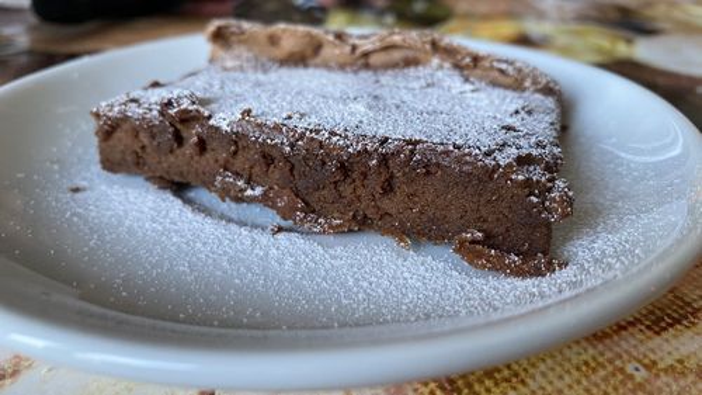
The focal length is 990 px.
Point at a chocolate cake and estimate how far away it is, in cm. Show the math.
Position in the image: (358, 139)
Endpoints: (93, 110), (556, 169)
Apparent size = √((556 − 93)² + (169 − 110)²) = 467 px
Physical size ≈ 11.0 cm
Distance from the camera = focal length × physical size / apparent size = 990 × 11.0 / 467 = 23.3 cm
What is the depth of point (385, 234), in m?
0.23
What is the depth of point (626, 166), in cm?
23.8
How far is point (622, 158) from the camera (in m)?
0.24
